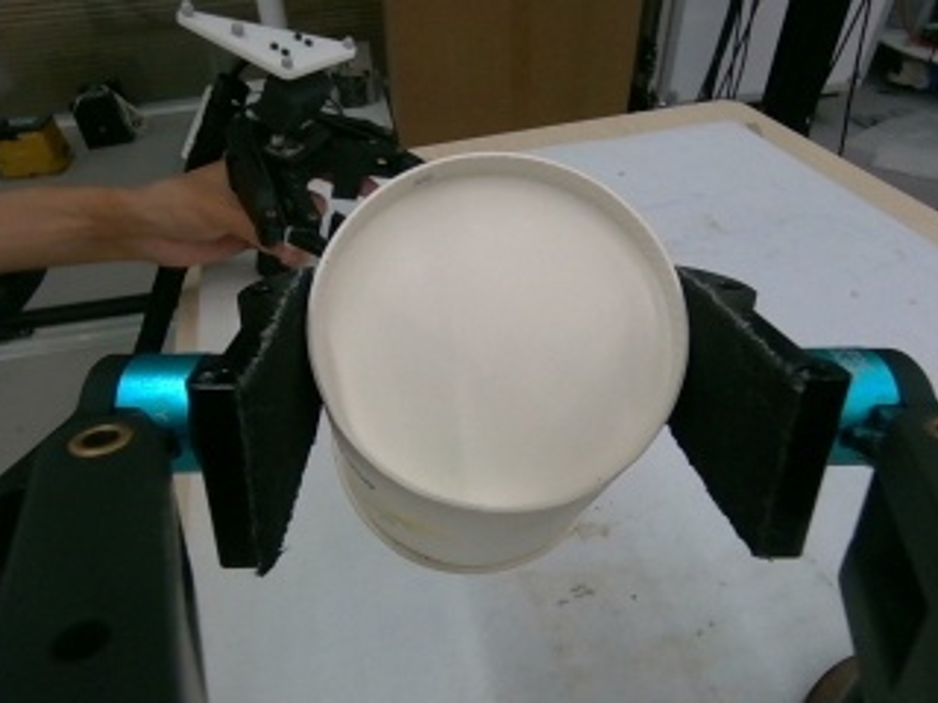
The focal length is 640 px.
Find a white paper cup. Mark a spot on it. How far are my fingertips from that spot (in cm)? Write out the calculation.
Where the fingertips would meet: pixel (489, 388), depth ≈ 11.2 cm
White paper cup: pixel (496, 309), depth ≈ 9.9 cm
Forward = object depth − fingertip depth = 9.9 − 11.2 = -1.3 cm
Right of the fingertips ≈ 0.0 cm
Down from the fingertips ≈ -1.3 cm
Straight-line distance = √(forward² + right² + down²) = √((-1.3)² + 0.0² + (-1.3)²) = 1.8 cm
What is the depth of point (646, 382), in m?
0.095
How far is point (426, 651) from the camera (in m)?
0.250
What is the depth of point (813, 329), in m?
0.381
